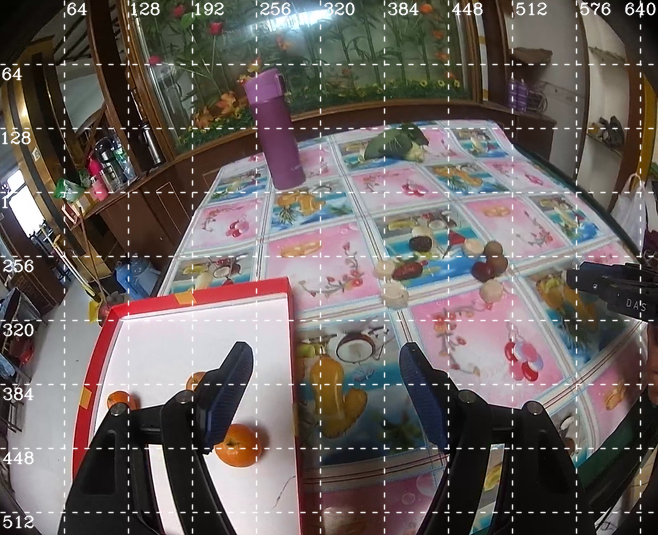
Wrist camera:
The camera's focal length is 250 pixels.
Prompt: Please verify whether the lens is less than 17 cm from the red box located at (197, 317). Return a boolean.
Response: false

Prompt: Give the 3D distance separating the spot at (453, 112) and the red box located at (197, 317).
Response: about 151.7 cm

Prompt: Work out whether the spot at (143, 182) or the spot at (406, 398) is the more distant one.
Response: the spot at (143, 182)

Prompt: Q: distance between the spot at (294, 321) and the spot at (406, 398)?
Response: about 12.9 cm

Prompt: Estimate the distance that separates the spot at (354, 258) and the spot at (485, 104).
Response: about 152.5 cm

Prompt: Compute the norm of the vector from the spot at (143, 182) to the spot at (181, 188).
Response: about 24.9 cm

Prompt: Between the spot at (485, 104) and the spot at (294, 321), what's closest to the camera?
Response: the spot at (294, 321)

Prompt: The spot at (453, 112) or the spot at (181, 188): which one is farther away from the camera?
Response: the spot at (181, 188)

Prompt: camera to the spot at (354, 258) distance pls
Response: about 29.4 cm

